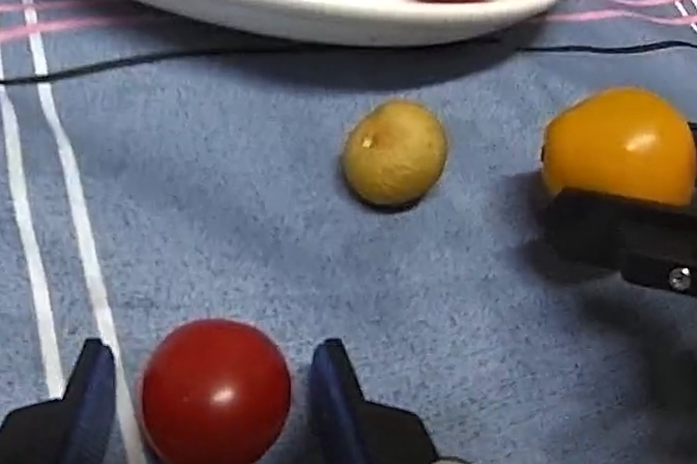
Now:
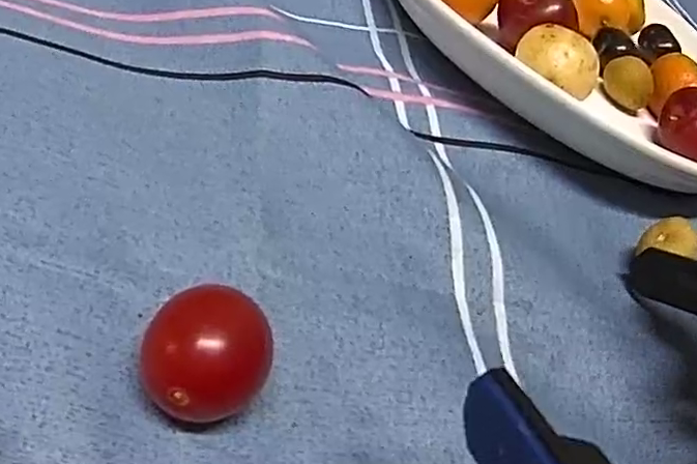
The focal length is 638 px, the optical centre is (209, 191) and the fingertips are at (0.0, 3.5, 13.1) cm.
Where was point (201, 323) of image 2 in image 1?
out of view
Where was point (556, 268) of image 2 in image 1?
[204, 225]
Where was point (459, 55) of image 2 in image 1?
out of view
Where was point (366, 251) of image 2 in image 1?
out of view
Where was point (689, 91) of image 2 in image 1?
out of view
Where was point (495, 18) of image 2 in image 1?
out of view
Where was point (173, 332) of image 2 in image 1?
out of view
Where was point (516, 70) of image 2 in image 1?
out of view
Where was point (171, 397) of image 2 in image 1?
out of view
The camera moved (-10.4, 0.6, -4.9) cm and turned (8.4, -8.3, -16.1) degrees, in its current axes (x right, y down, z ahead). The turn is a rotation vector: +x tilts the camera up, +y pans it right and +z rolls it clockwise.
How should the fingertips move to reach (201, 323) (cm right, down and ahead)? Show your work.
Same point in image 1: out of view, so can't triangulate
Depth by eye: about 13.5 cm
Right of the camera = (x - centre x) * depth / focal length = (201 - 209) * 13.5 / 638 = -0.2 cm
Down from the camera = (y - centre y) * depth / focal length = (323 - 191) * 13.5 / 638 = 2.8 cm
Offset = (right, down, depth) - fingertips = (-0.2, 2.8, 13.5) - (0.0, 3.5, 13.1) = (-0.2, -0.7, 0.4) cm
Between the fingers? maybe
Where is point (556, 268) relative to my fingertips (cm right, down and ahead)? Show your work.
Same point in image 1: (204, 225)
Lens distortion: too large to triangulate
Depth by eye: about 19.8 cm
Right of the camera: about 12.1 cm
Down from the camera: about 2.7 cm
Offset = (right, down, depth) - fingertips = (12.1, 2.7, 19.8) - (0.0, 3.5, 13.1) = (12.1, -0.8, 6.7) cm
Between the fingers? no
